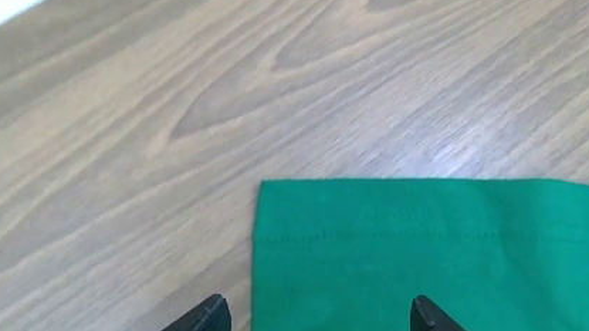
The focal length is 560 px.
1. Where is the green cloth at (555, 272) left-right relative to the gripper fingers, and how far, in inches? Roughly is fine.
right by 4 inches
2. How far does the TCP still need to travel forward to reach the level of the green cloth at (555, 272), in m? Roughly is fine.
0.05 metres
